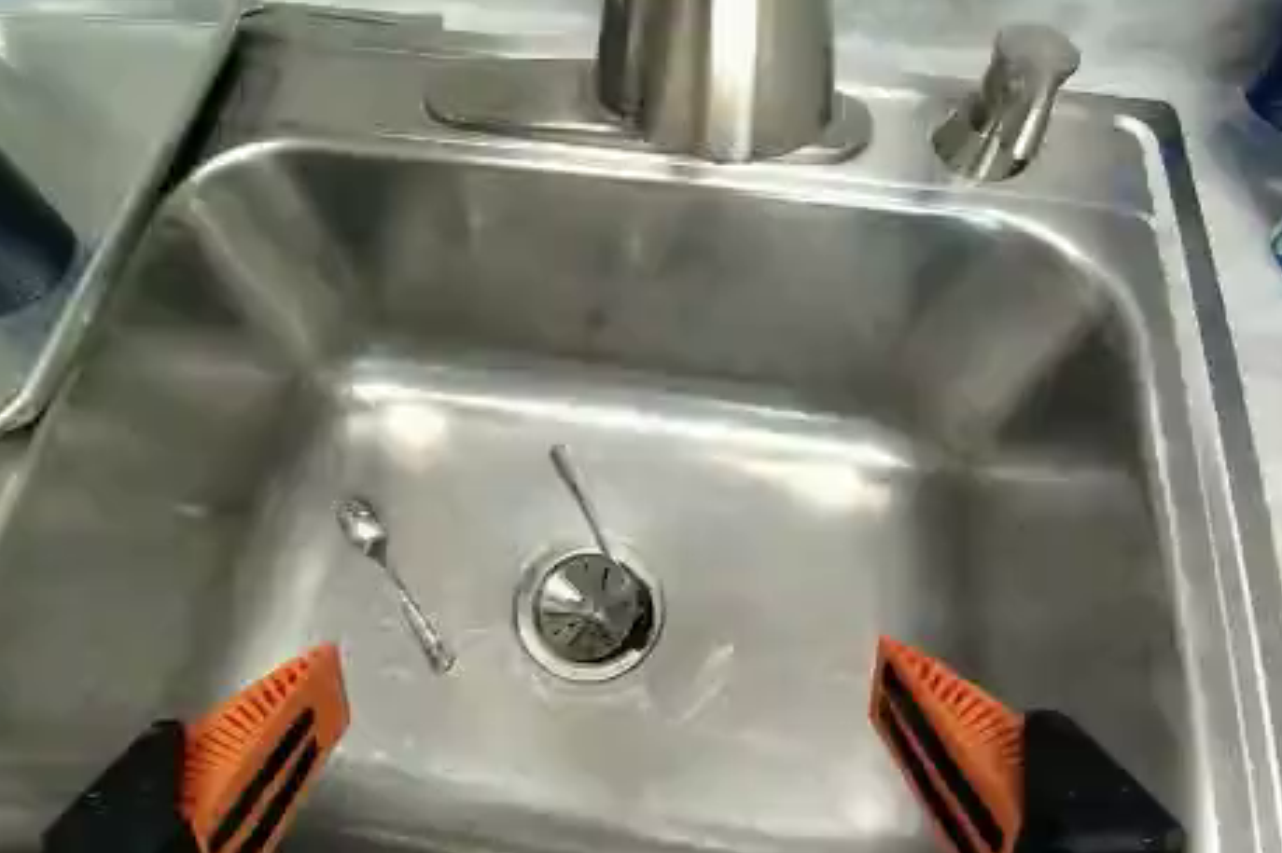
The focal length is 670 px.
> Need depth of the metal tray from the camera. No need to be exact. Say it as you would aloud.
Seventeen inches
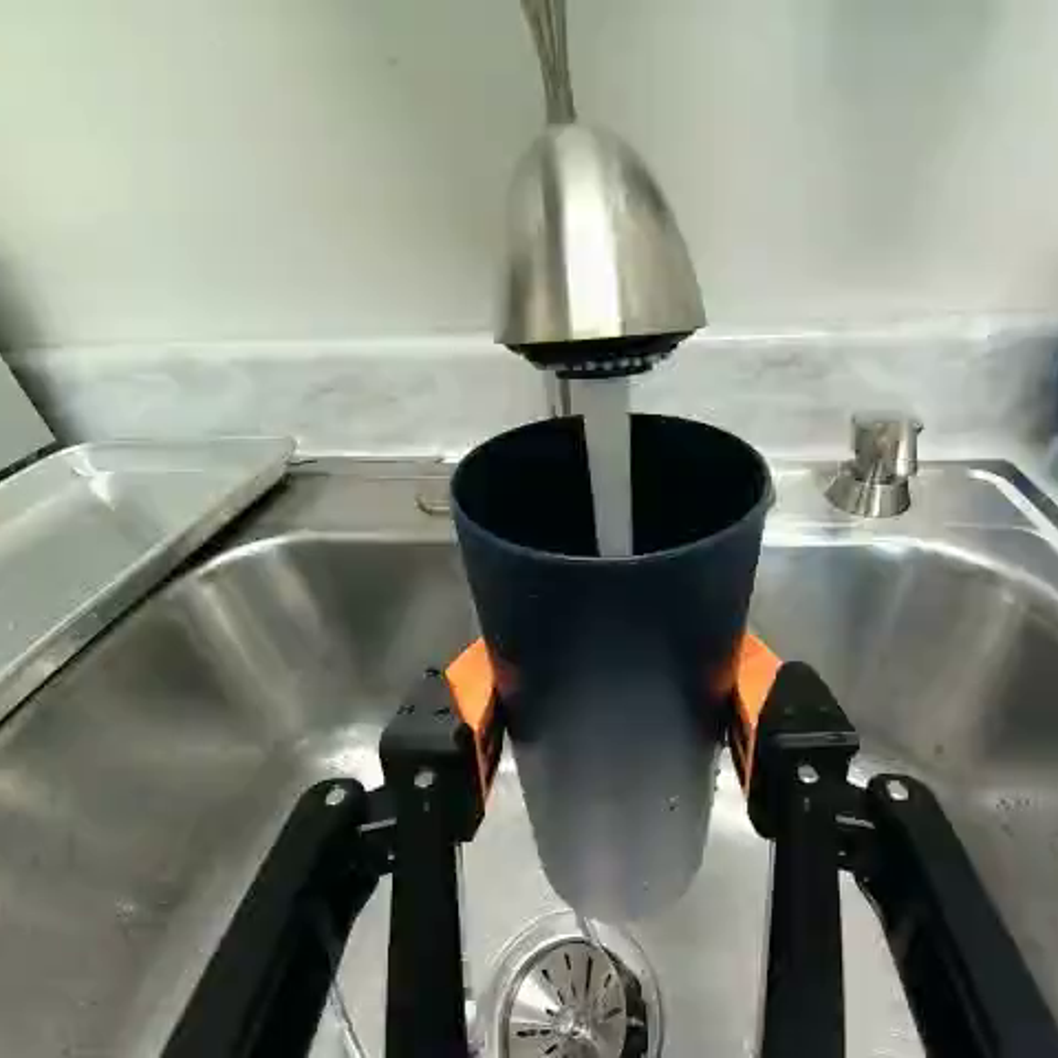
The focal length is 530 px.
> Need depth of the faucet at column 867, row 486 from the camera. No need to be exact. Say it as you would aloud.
Fourteen inches
